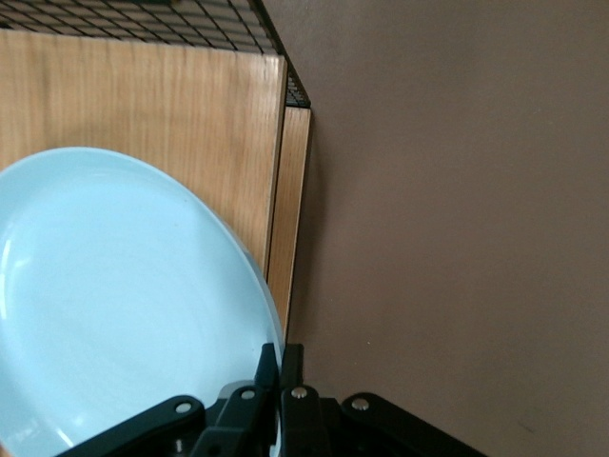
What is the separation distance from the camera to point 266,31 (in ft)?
0.465

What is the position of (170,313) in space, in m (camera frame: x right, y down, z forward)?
(-0.064, 0.039, 0.172)

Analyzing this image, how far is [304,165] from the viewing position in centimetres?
31.4

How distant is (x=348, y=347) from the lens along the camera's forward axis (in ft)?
1.170

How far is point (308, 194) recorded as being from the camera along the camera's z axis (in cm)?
33.3

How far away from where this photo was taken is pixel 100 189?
0.164 metres

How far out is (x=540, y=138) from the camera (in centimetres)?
30.8

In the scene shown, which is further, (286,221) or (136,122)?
(286,221)

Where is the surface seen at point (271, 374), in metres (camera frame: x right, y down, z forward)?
(-0.013, 0.053, 0.134)

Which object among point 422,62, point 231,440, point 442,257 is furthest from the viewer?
point 442,257

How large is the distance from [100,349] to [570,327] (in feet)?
1.241

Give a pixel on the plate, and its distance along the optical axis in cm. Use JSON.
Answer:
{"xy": [114, 286], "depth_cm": 17.5}

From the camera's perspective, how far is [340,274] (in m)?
0.344

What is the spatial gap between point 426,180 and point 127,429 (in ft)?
0.946

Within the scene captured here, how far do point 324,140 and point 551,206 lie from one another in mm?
206

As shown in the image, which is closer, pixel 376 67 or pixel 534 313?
pixel 376 67

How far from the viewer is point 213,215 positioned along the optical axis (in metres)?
0.154

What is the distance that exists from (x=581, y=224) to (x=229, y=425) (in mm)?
345
